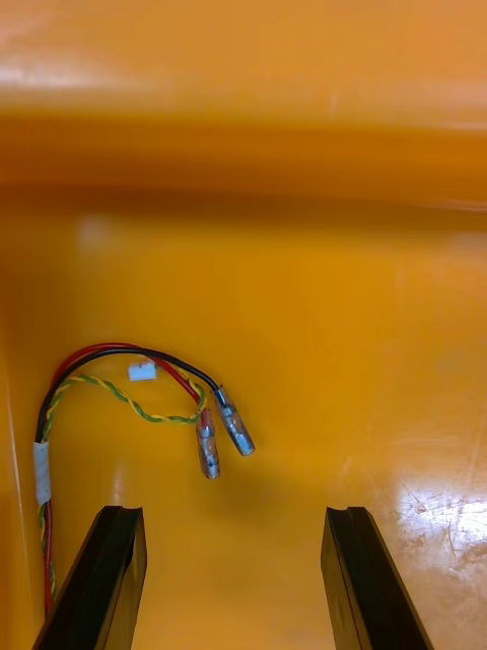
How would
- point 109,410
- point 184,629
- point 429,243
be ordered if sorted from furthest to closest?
1. point 184,629
2. point 109,410
3. point 429,243

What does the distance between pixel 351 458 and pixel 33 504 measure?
11.3cm

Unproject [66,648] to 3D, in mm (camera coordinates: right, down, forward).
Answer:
(-29, 56, 68)

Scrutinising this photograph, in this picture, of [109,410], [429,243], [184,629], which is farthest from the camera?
[184,629]

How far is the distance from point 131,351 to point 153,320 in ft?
0.040

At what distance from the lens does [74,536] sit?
146mm

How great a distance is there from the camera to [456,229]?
110 mm

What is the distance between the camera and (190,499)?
0.138m

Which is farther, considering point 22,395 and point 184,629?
point 184,629

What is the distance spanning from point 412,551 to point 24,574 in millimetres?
143

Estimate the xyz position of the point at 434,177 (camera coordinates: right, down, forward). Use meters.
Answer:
(0.052, -0.039, 0.104)

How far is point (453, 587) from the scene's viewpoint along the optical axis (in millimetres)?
140

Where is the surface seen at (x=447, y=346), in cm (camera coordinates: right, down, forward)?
(6.3, 0.7, 11.8)

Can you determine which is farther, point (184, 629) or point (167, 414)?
point (184, 629)

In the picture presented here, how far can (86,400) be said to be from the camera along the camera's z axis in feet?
0.431

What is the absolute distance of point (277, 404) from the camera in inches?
5.00

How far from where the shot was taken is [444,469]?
12.9 centimetres

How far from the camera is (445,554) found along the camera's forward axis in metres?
0.137

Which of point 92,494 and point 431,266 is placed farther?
point 92,494

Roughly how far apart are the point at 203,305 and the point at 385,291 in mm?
53

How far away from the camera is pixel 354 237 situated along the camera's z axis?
0.370ft

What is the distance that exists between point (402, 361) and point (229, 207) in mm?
68

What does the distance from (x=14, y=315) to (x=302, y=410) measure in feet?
0.314
